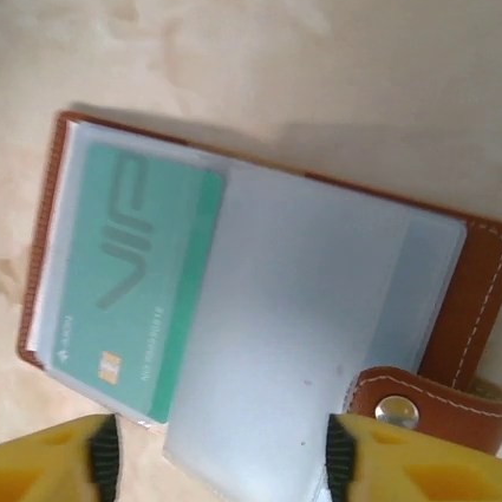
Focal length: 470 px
How far laterally do the gripper fingers have to travel to be aligned with the teal card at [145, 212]?
Answer: 2.5 cm left.
how far forward along the gripper's pointing direction is the teal card relative to the finger tips
Answer: 7.5 cm.
Based on the wrist camera, what up or down move of the end effector aligns it with the teal card?
Answer: 2.1 cm up.
